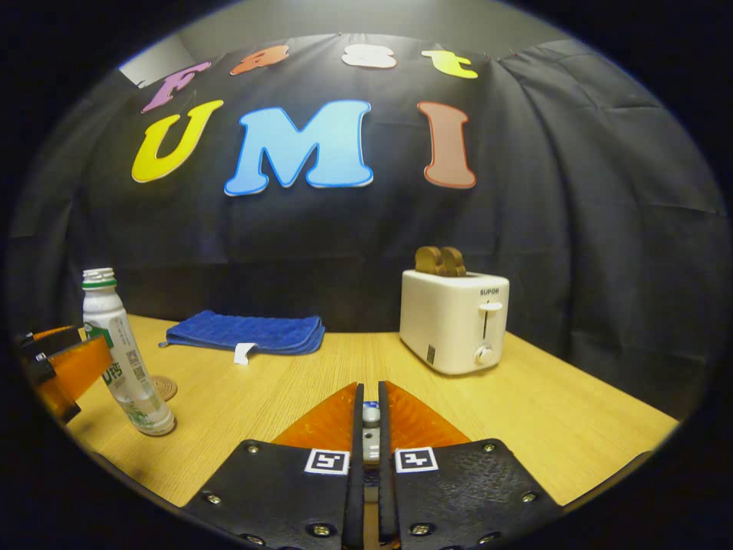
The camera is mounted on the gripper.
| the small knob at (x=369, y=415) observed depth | 9.8 centimeters |
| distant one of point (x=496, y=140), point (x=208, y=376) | point (x=496, y=140) |
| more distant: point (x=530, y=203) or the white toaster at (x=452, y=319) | point (x=530, y=203) |
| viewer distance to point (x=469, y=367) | 31.1 centimeters |
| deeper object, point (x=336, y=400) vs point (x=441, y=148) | point (x=441, y=148) |
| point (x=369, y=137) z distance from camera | 50.9 centimeters |
